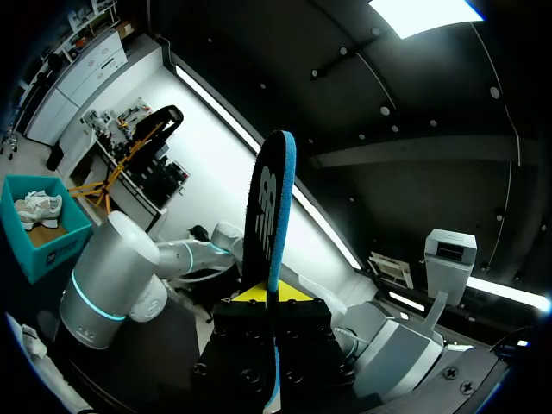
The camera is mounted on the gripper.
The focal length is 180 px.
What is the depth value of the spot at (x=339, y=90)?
About 1.86 m.

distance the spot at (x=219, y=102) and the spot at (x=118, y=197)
Best guess: 2.32 m.

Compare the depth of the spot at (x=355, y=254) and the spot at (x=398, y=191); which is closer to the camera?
The spot at (x=398, y=191) is closest.

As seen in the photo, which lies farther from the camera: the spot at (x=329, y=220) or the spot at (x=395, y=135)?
The spot at (x=329, y=220), it's more distant.

